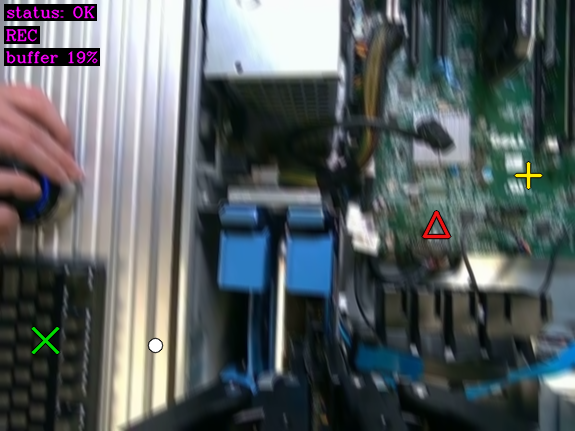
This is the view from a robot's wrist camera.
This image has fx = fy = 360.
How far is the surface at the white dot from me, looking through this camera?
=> I'd say 33.0 cm.
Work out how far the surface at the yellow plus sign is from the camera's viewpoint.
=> The surface at the yellow plus sign sits about 27.9 cm away.
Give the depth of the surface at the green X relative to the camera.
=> Depth: 30.2 cm.
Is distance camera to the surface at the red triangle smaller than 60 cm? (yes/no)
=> Yes.
